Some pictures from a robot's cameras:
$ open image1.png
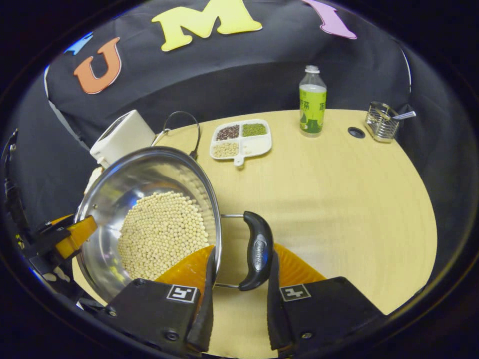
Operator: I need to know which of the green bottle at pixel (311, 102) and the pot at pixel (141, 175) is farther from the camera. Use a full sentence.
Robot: Of the two, the green bottle at pixel (311, 102) and the pot at pixel (141, 175), the farther is the green bottle.
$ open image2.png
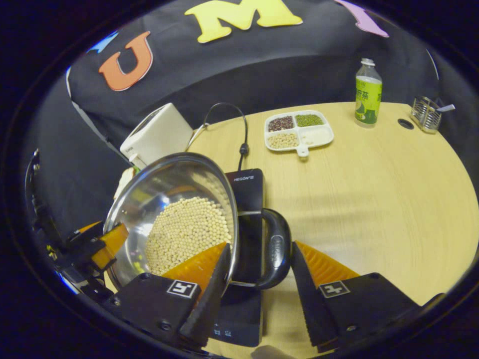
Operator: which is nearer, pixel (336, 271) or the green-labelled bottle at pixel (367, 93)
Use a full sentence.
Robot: In the depth comparison of pixel (336, 271) and the green-labelled bottle at pixel (367, 93), the closer one is pixel (336, 271).
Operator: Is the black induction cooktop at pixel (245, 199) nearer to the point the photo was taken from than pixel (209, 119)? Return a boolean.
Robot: True
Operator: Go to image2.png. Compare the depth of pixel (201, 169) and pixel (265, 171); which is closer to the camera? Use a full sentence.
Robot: Between pixel (201, 169) and pixel (265, 171), the one that comes first in depth is pixel (201, 169).
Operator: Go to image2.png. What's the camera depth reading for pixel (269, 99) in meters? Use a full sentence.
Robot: Measured from the camera, pixel (269, 99) is 0.506 m away.
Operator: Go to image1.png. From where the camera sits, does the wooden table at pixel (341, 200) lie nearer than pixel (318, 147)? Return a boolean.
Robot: True
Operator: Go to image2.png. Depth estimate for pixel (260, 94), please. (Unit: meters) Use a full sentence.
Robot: In camera coordinates, pixel (260, 94) has a depth of 0.492 m.
